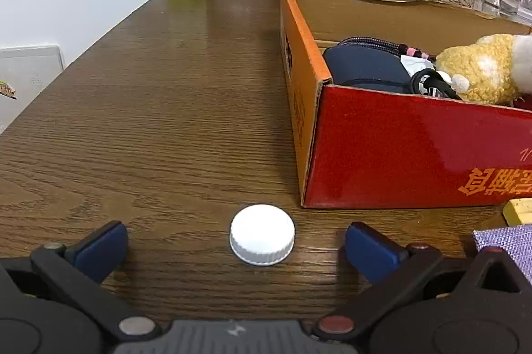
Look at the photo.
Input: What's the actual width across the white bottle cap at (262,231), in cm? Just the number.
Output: 2.9
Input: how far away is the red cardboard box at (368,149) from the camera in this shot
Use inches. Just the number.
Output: 5.6
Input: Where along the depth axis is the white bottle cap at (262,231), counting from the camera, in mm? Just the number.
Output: 150
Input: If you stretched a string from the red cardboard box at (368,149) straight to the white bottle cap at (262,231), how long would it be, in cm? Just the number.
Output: 6.0
